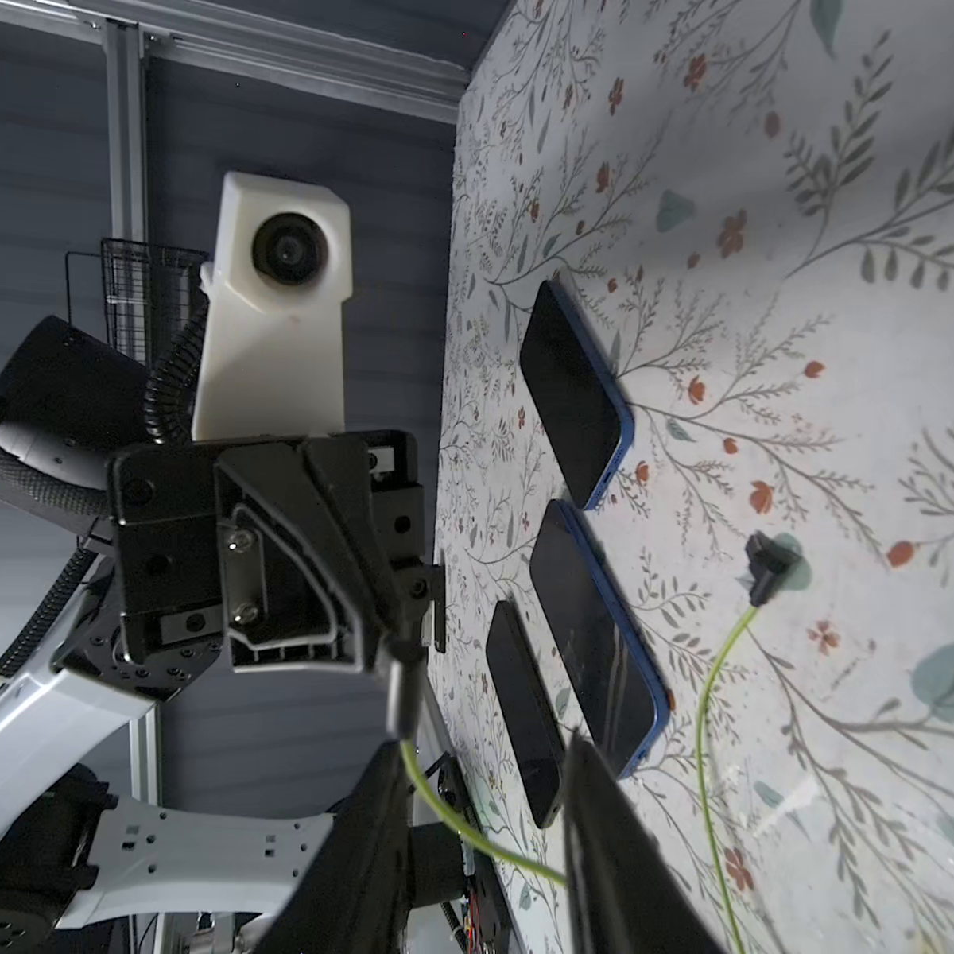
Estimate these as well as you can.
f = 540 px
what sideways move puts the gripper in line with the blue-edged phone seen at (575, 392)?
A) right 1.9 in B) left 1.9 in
A)
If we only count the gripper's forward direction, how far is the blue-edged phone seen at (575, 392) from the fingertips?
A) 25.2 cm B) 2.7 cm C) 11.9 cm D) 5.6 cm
A)
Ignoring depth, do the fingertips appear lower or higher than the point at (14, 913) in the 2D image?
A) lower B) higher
B)
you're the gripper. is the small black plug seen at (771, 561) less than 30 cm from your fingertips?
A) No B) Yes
B)
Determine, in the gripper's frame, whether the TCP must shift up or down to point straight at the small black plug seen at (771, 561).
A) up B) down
B)
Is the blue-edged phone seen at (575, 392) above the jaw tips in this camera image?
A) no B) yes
B)
